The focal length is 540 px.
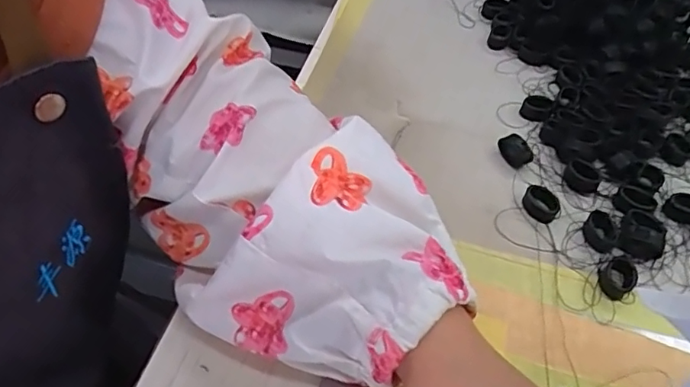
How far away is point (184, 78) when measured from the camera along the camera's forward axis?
10.25 inches

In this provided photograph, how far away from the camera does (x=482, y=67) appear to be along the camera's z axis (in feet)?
1.256

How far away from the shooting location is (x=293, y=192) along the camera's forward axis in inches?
8.36

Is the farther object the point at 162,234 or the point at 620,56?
the point at 620,56

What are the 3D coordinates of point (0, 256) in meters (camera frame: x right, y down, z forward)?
(-0.122, 0.022, 0.192)

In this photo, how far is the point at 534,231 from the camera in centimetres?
29.5

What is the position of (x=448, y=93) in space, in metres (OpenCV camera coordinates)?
(0.070, -0.068, 0.367)

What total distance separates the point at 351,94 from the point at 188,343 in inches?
7.99

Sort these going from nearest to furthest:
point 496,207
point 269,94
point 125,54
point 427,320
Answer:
point 427,320 → point 125,54 → point 269,94 → point 496,207

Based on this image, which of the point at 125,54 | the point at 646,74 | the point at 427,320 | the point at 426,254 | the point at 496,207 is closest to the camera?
the point at 427,320

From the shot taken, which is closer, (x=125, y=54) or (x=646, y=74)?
(x=125, y=54)

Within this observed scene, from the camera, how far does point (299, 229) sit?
20.7cm

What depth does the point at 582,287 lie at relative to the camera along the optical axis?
274mm

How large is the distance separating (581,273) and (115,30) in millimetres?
252

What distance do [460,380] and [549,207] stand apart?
14.9cm

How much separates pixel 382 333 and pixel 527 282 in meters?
0.114

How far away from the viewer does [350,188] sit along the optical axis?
0.734 ft

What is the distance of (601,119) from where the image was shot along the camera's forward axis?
1.137 feet

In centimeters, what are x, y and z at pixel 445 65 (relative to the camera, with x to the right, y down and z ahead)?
(7.1, -9.1, 38.7)

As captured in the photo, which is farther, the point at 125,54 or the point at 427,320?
the point at 125,54

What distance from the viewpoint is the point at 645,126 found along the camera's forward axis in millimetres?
346

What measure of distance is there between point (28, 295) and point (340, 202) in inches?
4.90

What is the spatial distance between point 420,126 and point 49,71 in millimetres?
212
